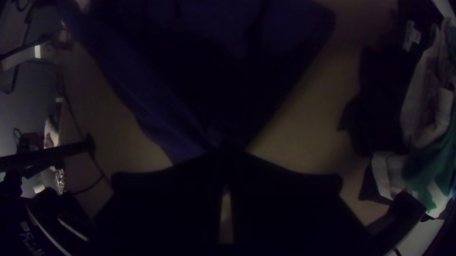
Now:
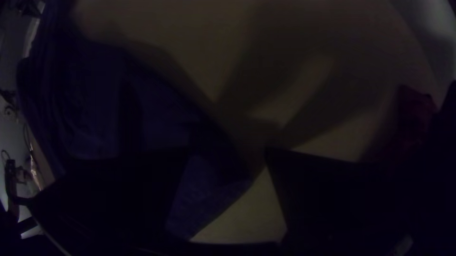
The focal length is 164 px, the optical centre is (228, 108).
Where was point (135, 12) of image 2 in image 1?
out of view
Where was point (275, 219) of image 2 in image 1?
[349, 59]
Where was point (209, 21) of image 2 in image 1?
out of view
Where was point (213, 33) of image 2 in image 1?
out of view
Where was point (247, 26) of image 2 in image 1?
out of view
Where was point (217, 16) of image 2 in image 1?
out of view
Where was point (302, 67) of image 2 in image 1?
out of view
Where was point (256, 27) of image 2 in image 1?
out of view
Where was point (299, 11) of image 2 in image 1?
out of view
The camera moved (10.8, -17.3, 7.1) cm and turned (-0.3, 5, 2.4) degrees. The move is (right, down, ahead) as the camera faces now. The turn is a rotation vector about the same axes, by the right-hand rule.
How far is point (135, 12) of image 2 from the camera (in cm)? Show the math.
Match in image 1: out of view, so can't triangulate
Estimated depth ≈ 12.4 cm
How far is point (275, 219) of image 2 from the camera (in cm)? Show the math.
Match in image 1: (349, 59)
Lens distortion: too large to triangulate
Estimated depth ≈ 11.5 cm
